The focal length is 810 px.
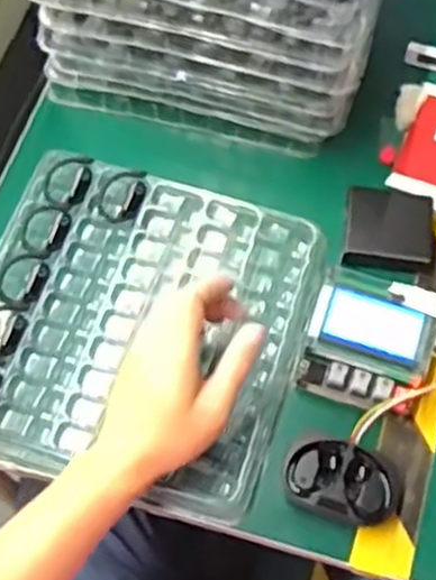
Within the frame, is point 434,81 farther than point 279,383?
Yes

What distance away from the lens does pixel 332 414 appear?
0.629 m

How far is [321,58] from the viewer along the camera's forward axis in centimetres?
62.4

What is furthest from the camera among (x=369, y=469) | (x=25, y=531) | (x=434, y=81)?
(x=434, y=81)

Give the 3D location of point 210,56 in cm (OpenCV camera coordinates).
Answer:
(-0.6, -19.0, 66.4)

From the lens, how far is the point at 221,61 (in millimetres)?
667

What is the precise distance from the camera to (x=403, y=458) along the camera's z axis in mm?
617

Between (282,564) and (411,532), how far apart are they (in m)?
0.618

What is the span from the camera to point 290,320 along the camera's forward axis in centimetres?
65.7

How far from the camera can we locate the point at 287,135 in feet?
2.327

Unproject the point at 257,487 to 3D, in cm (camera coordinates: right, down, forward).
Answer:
(3.0, 15.1, 61.4)

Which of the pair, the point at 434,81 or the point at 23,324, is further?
the point at 434,81

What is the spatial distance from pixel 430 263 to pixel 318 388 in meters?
0.159

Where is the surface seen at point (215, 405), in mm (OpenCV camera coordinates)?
(-2, 80, 560)

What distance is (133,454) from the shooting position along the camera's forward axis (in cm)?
54.5

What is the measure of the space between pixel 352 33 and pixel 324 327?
22.1cm

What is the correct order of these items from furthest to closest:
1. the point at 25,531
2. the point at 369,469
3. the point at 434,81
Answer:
the point at 434,81 → the point at 369,469 → the point at 25,531

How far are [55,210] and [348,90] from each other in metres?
0.262

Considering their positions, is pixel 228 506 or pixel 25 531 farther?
pixel 228 506

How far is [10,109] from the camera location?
35.34 inches

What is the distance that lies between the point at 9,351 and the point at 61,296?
0.199 feet

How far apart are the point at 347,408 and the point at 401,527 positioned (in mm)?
97

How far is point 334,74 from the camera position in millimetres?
642
